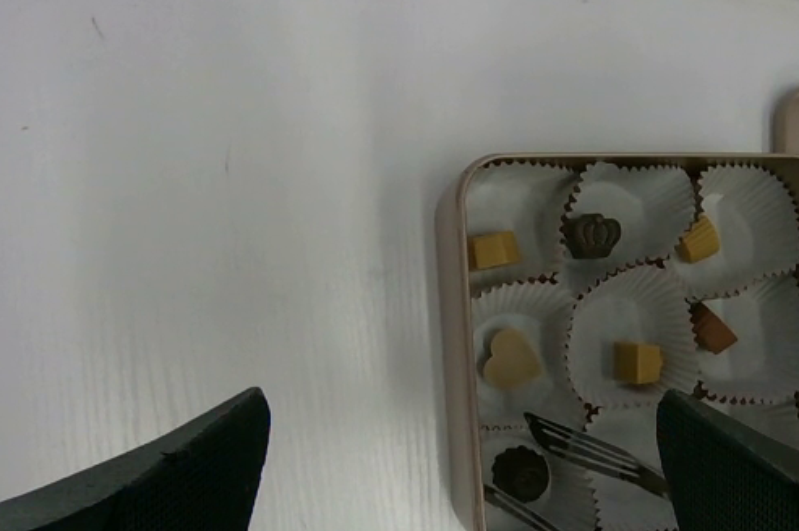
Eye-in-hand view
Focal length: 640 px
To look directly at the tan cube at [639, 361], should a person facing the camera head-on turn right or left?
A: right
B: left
B: left
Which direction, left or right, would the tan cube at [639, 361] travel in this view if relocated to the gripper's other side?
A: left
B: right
A: left
